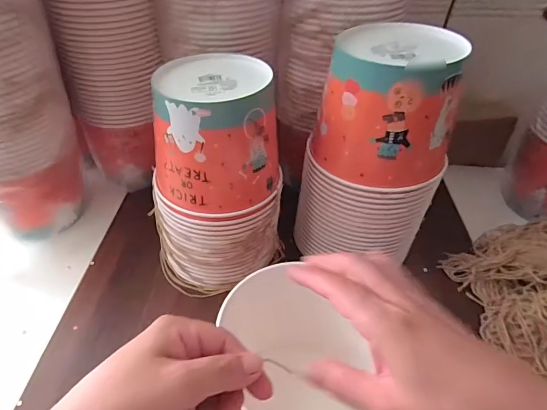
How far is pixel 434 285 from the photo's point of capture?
0.560 metres

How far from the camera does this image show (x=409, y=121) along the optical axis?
399 mm

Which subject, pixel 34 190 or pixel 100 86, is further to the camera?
pixel 100 86

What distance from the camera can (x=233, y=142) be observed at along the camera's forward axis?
1.275 feet

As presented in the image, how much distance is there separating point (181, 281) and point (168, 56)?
1.064 feet

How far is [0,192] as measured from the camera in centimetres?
45.8

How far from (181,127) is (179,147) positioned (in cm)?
2.3

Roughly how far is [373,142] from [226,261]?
22.6 centimetres

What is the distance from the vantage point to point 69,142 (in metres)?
0.530

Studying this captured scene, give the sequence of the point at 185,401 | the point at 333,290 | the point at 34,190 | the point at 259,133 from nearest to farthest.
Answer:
the point at 185,401 → the point at 333,290 → the point at 259,133 → the point at 34,190

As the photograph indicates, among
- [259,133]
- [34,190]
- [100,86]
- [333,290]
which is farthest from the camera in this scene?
[100,86]

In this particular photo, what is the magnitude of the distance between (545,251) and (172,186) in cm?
45.9

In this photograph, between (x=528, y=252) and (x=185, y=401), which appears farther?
(x=528, y=252)

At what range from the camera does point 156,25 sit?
517 mm

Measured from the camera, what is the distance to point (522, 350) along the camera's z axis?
1.541 ft

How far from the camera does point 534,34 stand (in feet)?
2.055

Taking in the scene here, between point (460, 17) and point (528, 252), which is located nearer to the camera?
point (528, 252)

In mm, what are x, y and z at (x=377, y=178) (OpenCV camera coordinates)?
(110, -29, 439)

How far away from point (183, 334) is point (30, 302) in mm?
375

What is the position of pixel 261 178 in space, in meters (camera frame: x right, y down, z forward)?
(-0.015, -0.030, 0.436)

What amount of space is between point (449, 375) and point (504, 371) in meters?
0.028

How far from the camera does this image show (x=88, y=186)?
0.637m

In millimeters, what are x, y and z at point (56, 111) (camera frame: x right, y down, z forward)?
(-297, -129, 484)
